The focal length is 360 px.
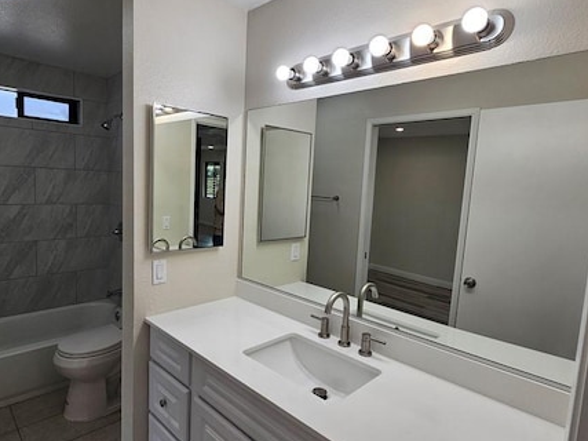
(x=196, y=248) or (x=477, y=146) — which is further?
(x=196, y=248)

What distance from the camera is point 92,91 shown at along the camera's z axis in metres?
3.19

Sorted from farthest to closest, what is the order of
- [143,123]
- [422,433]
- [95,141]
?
[95,141]
[143,123]
[422,433]

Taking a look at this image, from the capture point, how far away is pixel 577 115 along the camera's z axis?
1222 mm

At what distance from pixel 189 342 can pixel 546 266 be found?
1348 millimetres

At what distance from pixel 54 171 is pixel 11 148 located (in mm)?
347

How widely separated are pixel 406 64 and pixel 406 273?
0.85 m

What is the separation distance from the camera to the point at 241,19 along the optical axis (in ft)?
6.63

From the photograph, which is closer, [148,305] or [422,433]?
[422,433]

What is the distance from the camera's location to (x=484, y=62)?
1.34 m

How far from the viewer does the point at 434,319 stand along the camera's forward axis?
150 centimetres

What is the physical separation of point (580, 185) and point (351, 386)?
1.04m

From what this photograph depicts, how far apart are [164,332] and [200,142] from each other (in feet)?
3.18

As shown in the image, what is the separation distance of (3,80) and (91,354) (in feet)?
7.30

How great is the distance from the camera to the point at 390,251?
1.64 meters

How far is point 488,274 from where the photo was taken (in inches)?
55.6

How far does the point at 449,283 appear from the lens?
1.48 m

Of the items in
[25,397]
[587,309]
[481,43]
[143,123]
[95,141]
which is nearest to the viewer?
[587,309]

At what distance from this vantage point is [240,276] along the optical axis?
7.09ft

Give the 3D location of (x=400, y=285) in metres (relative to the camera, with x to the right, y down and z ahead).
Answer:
(0.44, 0.28, 1.60)

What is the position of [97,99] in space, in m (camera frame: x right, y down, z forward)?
(-1.82, -1.11, 3.22)

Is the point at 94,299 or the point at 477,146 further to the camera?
the point at 94,299

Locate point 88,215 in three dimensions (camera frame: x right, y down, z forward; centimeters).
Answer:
(-192, -4, 322)
